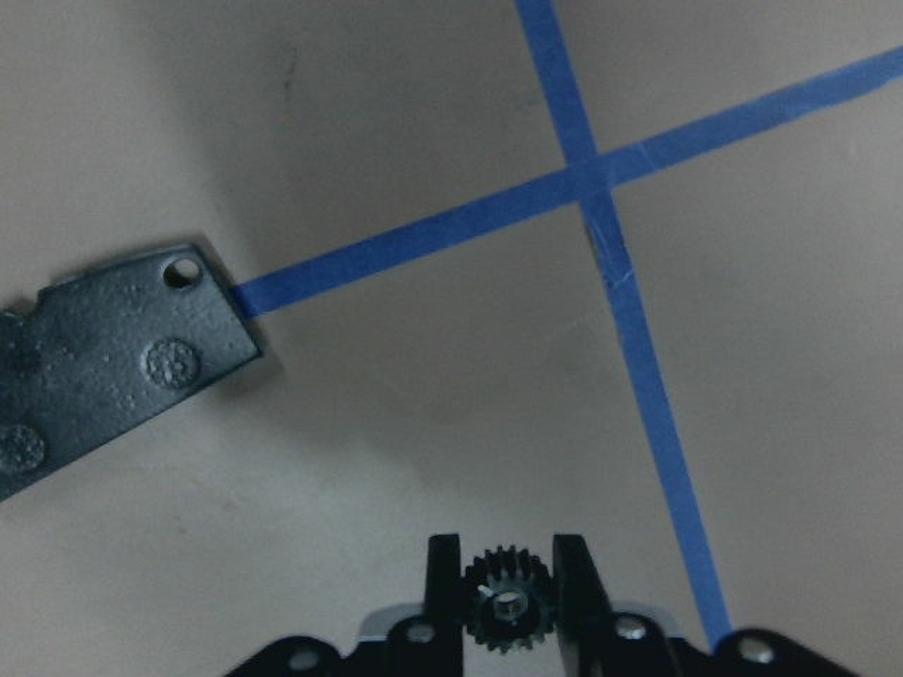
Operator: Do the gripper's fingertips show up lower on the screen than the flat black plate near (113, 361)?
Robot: Yes.
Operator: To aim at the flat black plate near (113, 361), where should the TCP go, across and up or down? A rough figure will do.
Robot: In the wrist camera view, aligning the jaws with the flat black plate near (113, 361) takes a move of 0.10 metres left and 0.05 metres up.
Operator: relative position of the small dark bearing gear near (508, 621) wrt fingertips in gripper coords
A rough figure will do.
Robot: The arm brings its fingertips to the small dark bearing gear near (508, 621) by translating the gripper 0.00 metres right, 0.01 metres down and 0.01 metres back.
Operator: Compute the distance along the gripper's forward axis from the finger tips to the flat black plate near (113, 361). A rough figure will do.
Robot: The approach-axis offset between the TCP and the flat black plate near (113, 361) is 0.01 metres.
